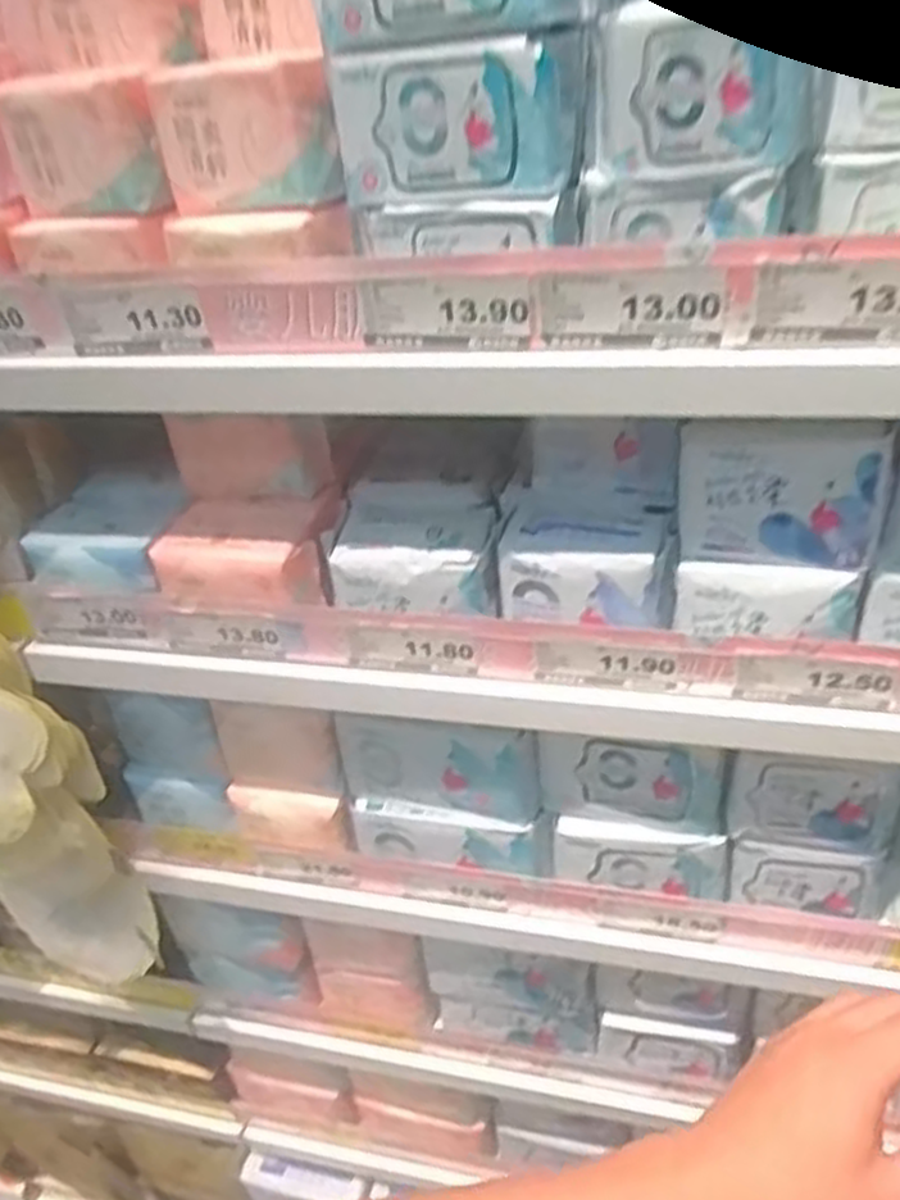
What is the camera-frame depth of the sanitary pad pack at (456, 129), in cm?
47.2
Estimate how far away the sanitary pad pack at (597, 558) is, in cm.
61.9
